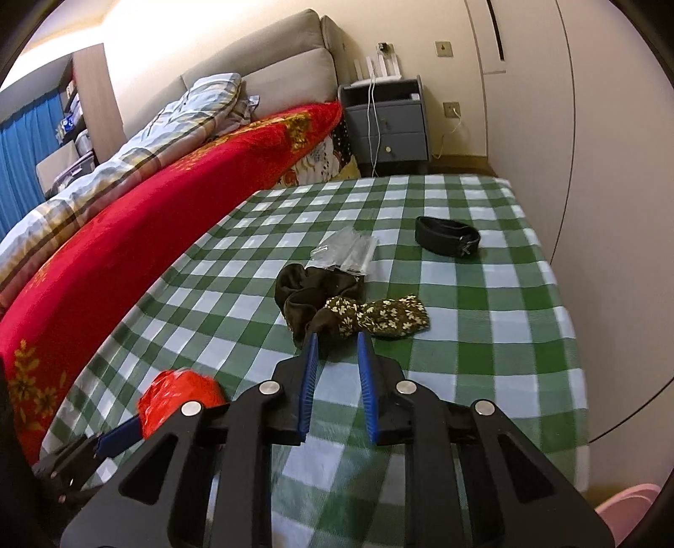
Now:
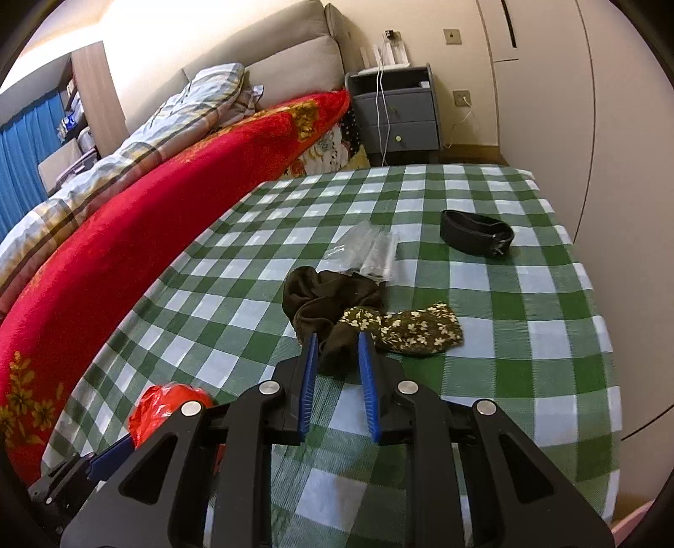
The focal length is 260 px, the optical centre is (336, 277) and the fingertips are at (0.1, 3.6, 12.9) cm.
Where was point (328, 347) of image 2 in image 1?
[312, 328]
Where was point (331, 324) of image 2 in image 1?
[315, 310]
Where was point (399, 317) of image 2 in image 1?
[373, 305]
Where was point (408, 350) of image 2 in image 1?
[380, 333]
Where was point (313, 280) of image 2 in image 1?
[300, 275]
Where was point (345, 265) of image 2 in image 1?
[328, 262]
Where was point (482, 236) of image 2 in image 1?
[450, 238]
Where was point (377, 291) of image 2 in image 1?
[356, 284]
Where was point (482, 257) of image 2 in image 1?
[451, 257]
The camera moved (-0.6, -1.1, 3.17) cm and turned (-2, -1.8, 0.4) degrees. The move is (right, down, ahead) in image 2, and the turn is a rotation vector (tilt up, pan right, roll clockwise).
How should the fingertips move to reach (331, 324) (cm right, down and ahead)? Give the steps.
In image 1: (315, 310)
Lens distortion: small
Corrected for the turn = (315, 310) rotated by (2, 1.8, -0.4) degrees = (323, 301)
Disparity in y = 301 - 324 = -23 px
Pixels from centre = 301 - 277 = 24 px
Depth = (focal length · move down - pixels from centre · move ahead) / disparity = (260 · (-1.1) - 24 · 3.17) / (-23) = (-286 - 76.08) / (-23) = -362.08 / (-23) = 15.7 cm
Right of the camera = (x - centre x) · depth / focal length = (331 - 336) · 15.7 / 260 = -0.3 cm
Down from the camera = (y - centre y) · depth / focal length = (324 - 277) · 15.7 / 260 = 2.8 cm
Offset = (right, down, depth) - fingertips = (-0.3, 2.8, 15.7) - (0.1, 3.6, 12.9) = (-0.4, -0.8, 2.8) cm
Would the fingertips close on that exact spot? no
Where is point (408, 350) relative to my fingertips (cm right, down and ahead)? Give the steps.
In image 1: (380, 333)
Lens distortion: too large to triangulate
Estimated depth ≈ 14.6 cm
Right of the camera ≈ 4.3 cm
Down from the camera ≈ 4.4 cm
Offset = (right, down, depth) - fingertips = (4.3, 4.4, 14.6) - (0.1, 3.6, 12.9) = (4.2, 0.8, 1.7) cm
Would the fingertips close on that exact spot? maybe
